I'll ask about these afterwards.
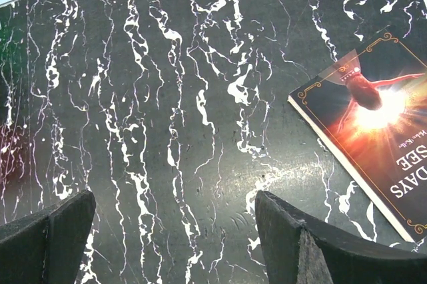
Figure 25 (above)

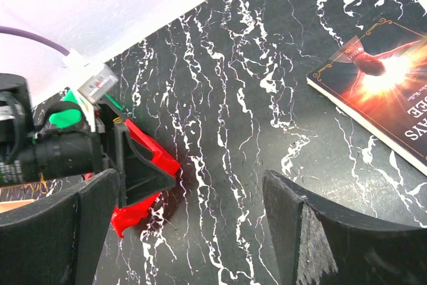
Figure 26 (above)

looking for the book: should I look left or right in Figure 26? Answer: right
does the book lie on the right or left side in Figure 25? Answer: right
